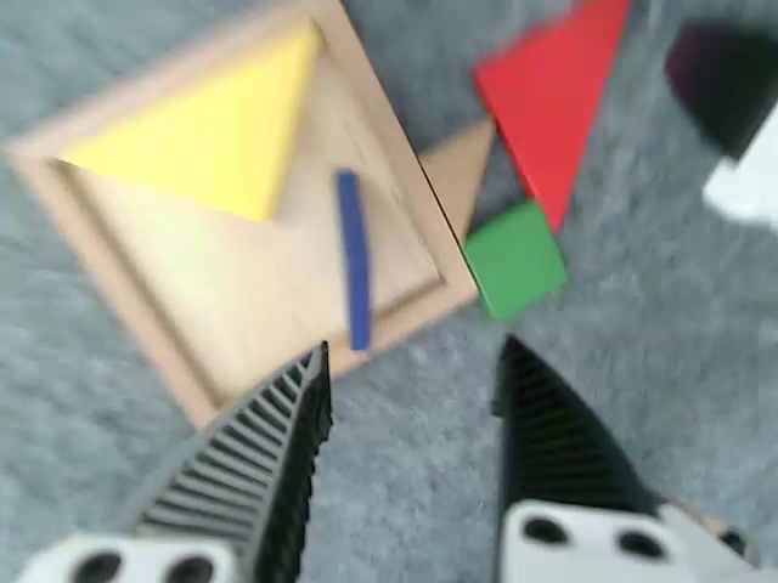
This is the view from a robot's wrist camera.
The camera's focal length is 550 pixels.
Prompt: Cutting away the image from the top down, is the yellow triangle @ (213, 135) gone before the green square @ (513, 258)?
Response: yes

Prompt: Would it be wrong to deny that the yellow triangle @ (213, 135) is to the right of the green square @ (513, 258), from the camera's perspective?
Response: no

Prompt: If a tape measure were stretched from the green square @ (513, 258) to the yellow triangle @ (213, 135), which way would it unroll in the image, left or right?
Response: left

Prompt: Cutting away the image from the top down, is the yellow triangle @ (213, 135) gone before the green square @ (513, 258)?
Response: yes

